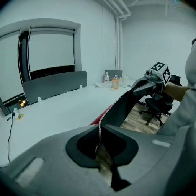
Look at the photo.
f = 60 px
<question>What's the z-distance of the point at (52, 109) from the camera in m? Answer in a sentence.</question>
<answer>In camera coordinates, the point at (52, 109) has a depth of 0.397 metres.</answer>
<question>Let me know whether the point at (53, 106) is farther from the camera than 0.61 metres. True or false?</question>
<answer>False</answer>
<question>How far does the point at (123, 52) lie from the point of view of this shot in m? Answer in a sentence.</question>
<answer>The point at (123, 52) is at a depth of 1.337 metres.</answer>
